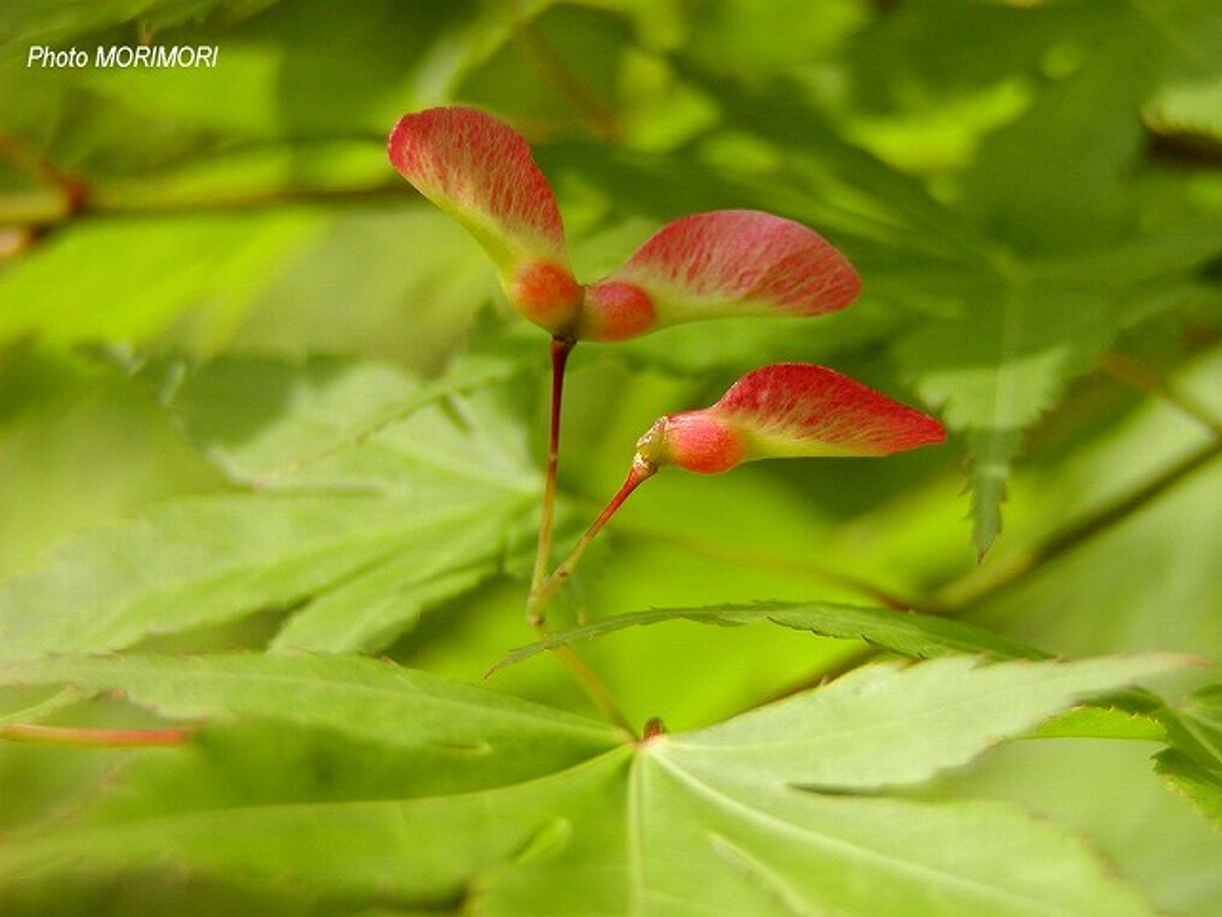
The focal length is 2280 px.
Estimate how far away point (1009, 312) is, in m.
0.140
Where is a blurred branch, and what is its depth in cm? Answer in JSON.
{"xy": [1026, 562], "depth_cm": 16.5}
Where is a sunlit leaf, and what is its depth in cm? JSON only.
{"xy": [814, 621], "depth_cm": 10.9}
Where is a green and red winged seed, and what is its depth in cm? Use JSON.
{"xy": [646, 279], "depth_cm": 12.2}
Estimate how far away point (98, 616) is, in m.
0.135
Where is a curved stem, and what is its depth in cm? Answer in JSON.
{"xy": [550, 470], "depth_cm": 12.3}
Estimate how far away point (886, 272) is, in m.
0.146
